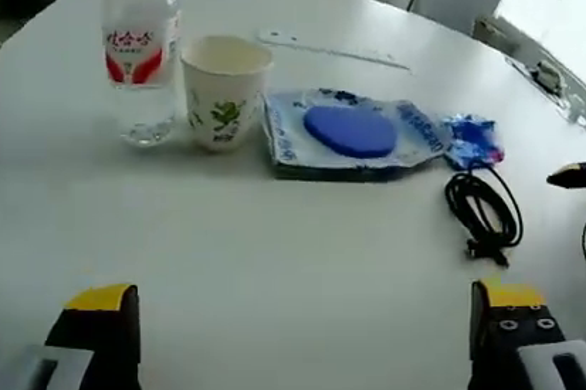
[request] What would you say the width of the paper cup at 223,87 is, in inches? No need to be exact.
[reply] 2 inches
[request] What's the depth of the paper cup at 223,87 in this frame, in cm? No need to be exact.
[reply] 20 centimeters
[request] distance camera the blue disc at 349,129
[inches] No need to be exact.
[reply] 12 inches
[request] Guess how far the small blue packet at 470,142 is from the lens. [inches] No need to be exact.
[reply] 15 inches
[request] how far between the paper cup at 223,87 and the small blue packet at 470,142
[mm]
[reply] 341 millimeters
